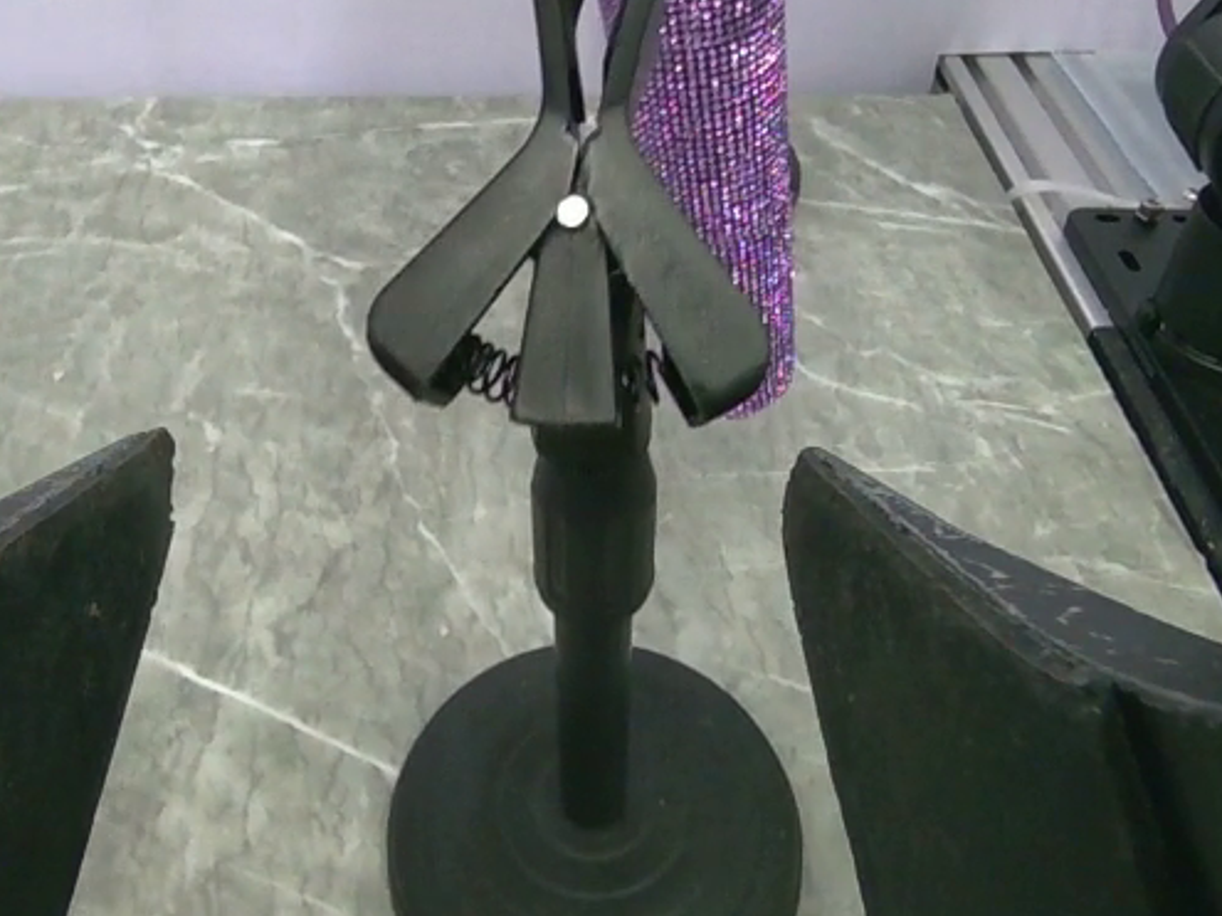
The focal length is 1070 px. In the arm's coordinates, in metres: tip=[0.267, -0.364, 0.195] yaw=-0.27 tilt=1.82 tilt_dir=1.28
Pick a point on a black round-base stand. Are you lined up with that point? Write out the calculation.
Black round-base stand: at (692, 862)
Going straight down, the gripper lands at: (474, 464)
Error right in the image ~ 0.038 m
Error up in the image ~ 0.029 m, after correcting for the viewing angle (in raw pixels, the point is below the landing spot)
Image right, in the arm's axes = (cos(yaw), sin(yaw)) = (cos(-0.27), sin(-0.27)) = (0.964, -0.267)
Image up, in the arm's axes = (-sin(yaw), cos(yaw)) = (0.267, 0.964)
Move = error right * image right + error up * image up = 0.038 * (0.964, -0.267) + 0.029 * (0.267, 0.964) = (0.044, 0.018) m
New position = tip + move = (0.267, -0.364) + (0.044, 0.018) = (0.311, -0.346) m
Length of the move = sqrt(0.044**2 + 0.018**2) = 0.048 m
Lined up (within 0.02 m)? 0.048 >= 0.02, so no
